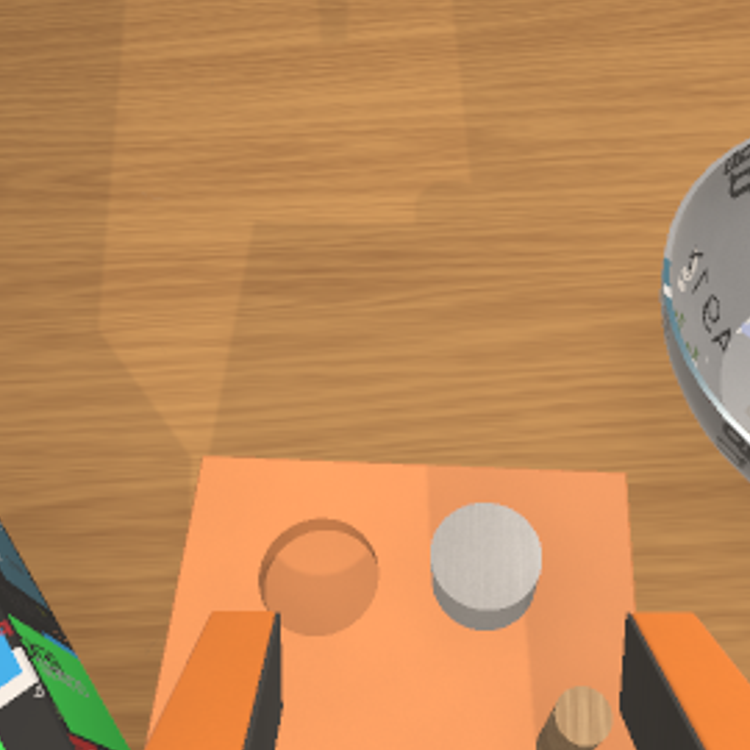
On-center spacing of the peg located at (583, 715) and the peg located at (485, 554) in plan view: 1.6 inches
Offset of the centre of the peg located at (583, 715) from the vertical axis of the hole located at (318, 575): 2.6 inches
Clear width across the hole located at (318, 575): 1.1 inches
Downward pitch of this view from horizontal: 59 degrees
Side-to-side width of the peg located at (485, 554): 1.0 inches
